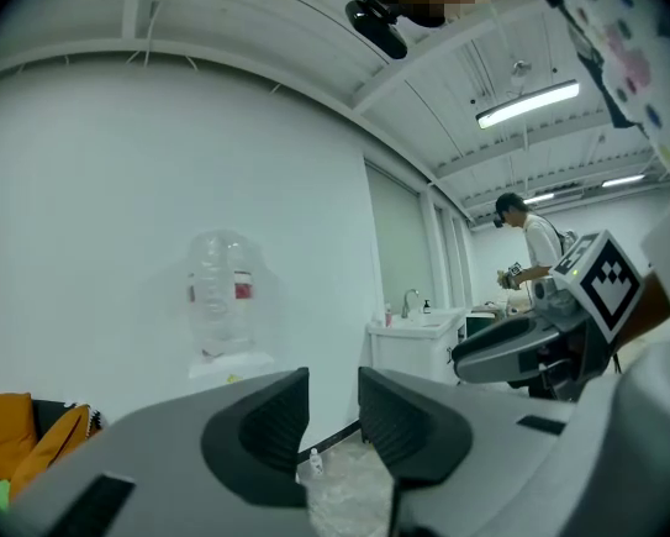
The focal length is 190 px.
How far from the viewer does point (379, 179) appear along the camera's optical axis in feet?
7.263

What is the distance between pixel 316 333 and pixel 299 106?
1826 mm

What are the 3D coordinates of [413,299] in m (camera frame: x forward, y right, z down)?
(1.705, 0.763, 0.295)

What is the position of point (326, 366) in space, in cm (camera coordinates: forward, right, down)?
(106.5, -5.3, 60.4)

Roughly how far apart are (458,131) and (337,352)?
2.990 meters

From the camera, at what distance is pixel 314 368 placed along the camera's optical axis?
3.309 feet

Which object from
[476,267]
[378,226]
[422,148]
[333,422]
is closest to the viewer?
[333,422]

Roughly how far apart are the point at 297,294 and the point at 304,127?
132.2cm

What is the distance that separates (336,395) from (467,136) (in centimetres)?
338.1

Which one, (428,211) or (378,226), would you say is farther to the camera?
(428,211)

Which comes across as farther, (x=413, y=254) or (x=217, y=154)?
(x=413, y=254)

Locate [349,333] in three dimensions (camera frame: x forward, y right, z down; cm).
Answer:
(123.2, 10.2, 45.0)

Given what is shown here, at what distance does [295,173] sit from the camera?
118.0 centimetres

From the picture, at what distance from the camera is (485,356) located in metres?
0.136

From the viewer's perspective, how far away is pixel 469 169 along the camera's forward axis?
247.4cm

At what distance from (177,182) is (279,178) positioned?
0.589 meters

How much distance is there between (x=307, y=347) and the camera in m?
1.014

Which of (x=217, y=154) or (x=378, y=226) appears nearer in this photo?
(x=217, y=154)

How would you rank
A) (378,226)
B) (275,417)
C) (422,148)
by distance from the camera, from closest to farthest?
(275,417), (378,226), (422,148)

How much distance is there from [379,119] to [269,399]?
2.554 m

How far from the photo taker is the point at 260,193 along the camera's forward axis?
39.39 inches

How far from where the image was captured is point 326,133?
4.811 ft

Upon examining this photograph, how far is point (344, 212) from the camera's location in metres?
1.416
